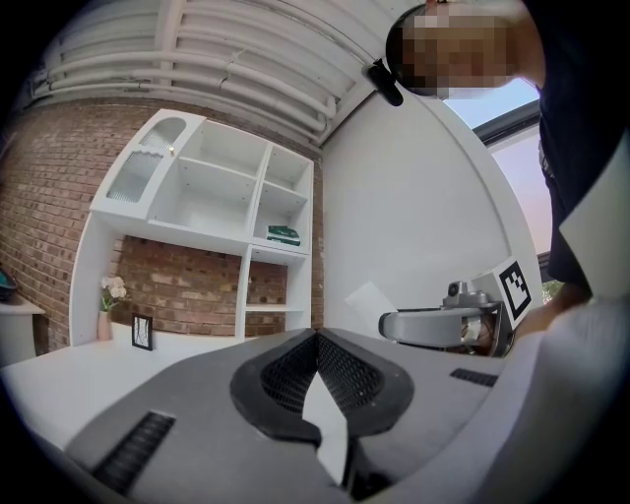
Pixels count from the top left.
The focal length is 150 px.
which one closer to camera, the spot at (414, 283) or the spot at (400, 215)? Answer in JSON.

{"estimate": "spot at (414, 283)"}

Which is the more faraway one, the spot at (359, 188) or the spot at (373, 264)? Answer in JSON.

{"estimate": "spot at (359, 188)"}

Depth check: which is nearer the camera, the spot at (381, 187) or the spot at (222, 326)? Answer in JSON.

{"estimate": "spot at (222, 326)"}

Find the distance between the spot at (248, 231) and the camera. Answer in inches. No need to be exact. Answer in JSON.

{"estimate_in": 23}

